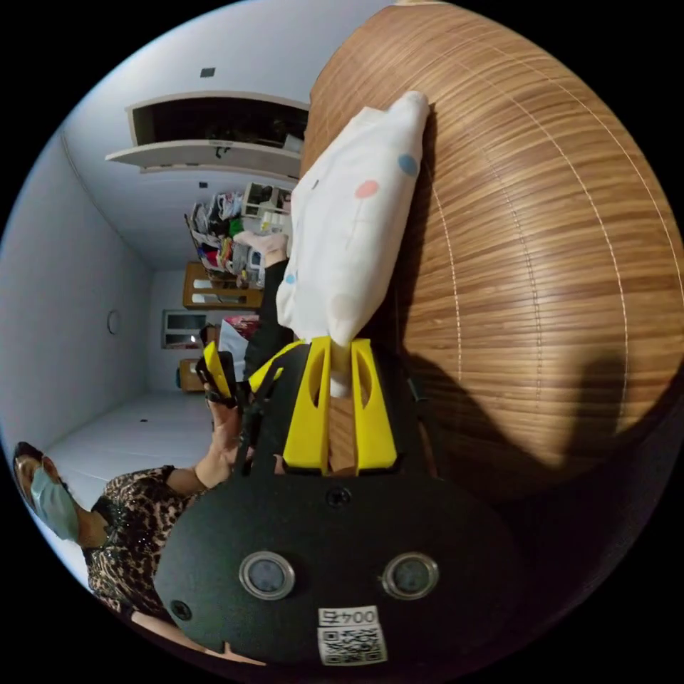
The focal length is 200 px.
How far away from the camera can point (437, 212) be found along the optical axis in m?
0.155

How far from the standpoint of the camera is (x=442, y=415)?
0.541 feet

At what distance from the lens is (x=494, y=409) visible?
4.81 inches

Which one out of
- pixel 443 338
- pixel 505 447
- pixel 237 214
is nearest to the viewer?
pixel 505 447

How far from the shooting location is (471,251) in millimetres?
133

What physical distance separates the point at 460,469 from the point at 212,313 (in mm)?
5902

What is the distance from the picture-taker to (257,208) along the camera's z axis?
2.146 m

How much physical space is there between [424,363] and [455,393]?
4.3cm

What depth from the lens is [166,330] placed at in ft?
13.703

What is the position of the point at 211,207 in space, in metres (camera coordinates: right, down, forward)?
(-1.905, -1.994, 2.061)

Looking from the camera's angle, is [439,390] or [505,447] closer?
[505,447]

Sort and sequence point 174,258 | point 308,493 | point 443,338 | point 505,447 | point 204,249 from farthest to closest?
point 174,258, point 204,249, point 443,338, point 505,447, point 308,493

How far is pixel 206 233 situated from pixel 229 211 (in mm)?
587

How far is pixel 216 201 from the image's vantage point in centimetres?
204.2

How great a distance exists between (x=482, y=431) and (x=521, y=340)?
7.8 centimetres

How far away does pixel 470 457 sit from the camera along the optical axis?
0.446 ft

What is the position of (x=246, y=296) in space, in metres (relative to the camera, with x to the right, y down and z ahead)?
(-2.501, -1.281, 4.645)

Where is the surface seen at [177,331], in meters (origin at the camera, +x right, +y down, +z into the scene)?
(-4.597, -0.419, 4.338)

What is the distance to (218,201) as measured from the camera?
2.036 m

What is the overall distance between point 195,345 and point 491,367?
602.3 centimetres

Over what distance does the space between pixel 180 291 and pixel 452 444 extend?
639.6 centimetres

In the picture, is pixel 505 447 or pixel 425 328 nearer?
pixel 505 447

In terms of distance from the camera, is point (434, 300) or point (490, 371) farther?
point (434, 300)
